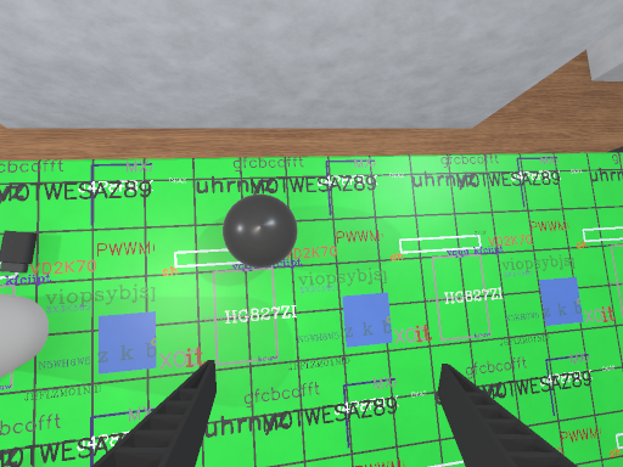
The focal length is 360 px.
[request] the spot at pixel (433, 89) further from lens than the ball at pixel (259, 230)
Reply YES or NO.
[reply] YES
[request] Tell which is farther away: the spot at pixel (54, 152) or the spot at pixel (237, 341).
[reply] the spot at pixel (54, 152)
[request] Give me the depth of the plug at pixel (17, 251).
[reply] roughly 31.1 cm
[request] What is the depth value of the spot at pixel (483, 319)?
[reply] roughly 38.8 cm
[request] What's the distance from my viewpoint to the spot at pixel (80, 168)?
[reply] roughly 34.1 cm
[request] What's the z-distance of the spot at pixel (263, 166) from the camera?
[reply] roughly 37.0 cm
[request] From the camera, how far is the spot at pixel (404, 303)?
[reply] roughly 37.6 cm
